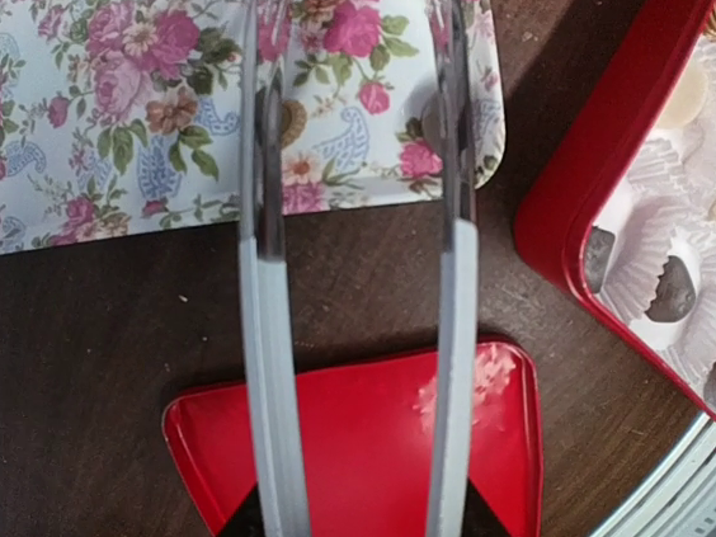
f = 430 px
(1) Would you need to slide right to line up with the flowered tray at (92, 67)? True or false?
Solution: False
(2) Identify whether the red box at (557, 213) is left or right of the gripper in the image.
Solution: Right
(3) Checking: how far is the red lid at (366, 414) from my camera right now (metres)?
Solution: 0.197 m
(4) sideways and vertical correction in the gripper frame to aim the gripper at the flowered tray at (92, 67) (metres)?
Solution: 0.129 m left / 0.105 m up
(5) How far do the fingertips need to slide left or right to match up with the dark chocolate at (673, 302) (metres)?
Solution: 0.142 m right
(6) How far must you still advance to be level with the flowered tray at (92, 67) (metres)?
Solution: 0.121 m
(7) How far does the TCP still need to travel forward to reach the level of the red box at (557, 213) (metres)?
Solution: 0.068 m
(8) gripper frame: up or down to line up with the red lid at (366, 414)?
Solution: Down
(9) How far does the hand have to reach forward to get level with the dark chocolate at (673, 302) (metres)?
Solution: 0.077 m
